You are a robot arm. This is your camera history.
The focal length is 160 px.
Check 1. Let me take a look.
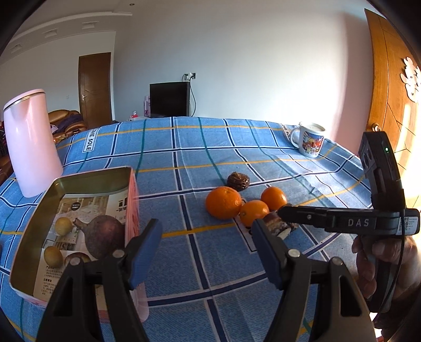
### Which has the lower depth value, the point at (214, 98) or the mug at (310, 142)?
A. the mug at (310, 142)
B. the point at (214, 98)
A

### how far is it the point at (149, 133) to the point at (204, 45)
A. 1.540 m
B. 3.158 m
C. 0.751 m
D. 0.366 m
A

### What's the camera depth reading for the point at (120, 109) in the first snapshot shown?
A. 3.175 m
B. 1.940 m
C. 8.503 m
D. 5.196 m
A

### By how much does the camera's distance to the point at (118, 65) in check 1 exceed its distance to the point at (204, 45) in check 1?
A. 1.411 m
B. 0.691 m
A

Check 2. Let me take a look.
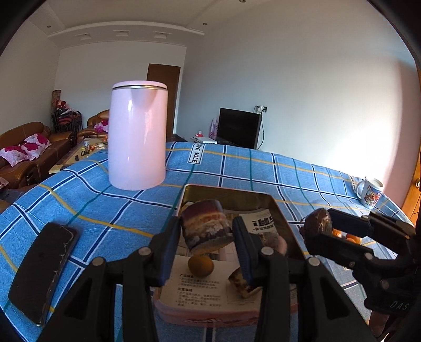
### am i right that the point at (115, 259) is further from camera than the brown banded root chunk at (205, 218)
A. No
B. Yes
B

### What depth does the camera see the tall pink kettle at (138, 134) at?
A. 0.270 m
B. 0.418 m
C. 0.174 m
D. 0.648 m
A

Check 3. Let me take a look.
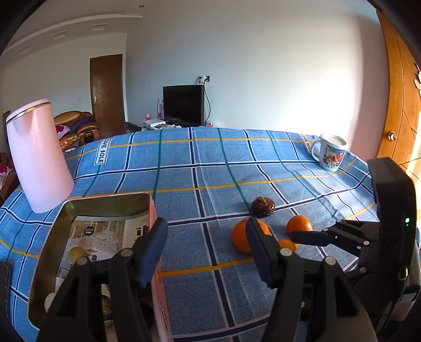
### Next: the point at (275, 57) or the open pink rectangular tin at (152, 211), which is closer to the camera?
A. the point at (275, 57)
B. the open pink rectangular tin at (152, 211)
B

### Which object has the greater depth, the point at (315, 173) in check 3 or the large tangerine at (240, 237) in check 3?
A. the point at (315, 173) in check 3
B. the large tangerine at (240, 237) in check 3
A

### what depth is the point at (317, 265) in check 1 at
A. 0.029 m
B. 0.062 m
B

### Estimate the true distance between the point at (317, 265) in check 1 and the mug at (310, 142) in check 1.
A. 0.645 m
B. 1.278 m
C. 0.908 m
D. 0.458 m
D

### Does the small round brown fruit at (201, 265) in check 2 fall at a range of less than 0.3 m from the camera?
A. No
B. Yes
B

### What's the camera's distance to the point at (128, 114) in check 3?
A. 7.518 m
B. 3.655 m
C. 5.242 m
B

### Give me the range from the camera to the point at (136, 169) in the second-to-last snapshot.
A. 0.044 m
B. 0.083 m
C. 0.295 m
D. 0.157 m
C

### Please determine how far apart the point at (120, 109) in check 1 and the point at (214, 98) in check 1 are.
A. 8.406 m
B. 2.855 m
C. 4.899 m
B

